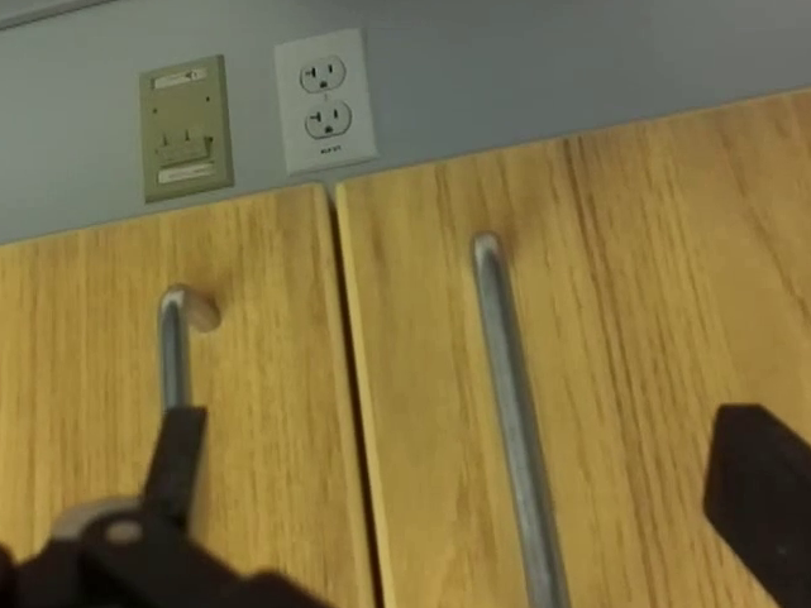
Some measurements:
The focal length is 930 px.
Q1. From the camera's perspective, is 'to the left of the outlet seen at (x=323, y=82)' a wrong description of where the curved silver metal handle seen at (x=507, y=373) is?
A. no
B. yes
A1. B

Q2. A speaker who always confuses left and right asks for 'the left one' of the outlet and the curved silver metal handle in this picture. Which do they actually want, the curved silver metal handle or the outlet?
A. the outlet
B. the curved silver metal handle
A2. B

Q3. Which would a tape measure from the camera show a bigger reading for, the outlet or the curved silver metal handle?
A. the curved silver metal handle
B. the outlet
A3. B

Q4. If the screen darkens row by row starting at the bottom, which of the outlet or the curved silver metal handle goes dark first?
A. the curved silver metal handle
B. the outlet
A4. A

